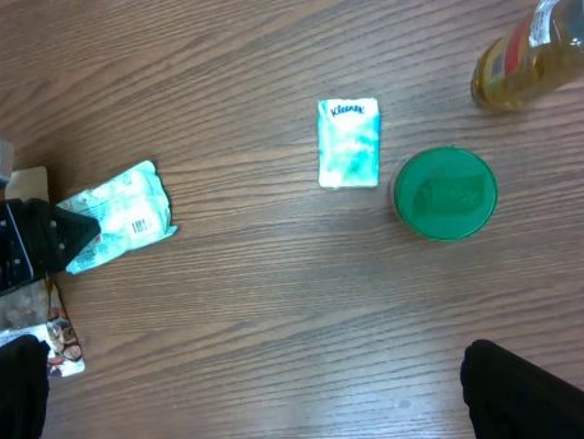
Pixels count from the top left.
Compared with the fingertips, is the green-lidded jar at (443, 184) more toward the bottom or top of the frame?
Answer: top
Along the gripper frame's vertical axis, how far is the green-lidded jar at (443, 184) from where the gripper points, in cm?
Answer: 3 cm down
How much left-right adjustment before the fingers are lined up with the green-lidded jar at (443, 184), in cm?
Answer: 12 cm right
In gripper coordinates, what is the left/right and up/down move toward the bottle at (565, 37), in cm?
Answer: 16 cm right, then 6 cm up
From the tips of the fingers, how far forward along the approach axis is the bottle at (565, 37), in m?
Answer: 0.16 m
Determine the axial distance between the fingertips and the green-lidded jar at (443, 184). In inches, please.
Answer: 8 in
